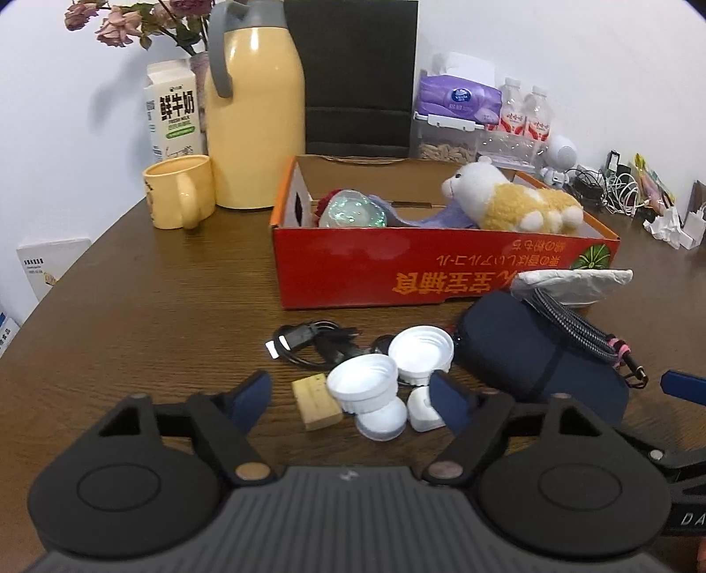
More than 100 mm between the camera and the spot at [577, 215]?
yes
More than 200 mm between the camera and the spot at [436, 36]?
yes
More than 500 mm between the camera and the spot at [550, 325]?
no
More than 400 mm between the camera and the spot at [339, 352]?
no
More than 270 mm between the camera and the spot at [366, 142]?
yes
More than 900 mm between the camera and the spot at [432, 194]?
no
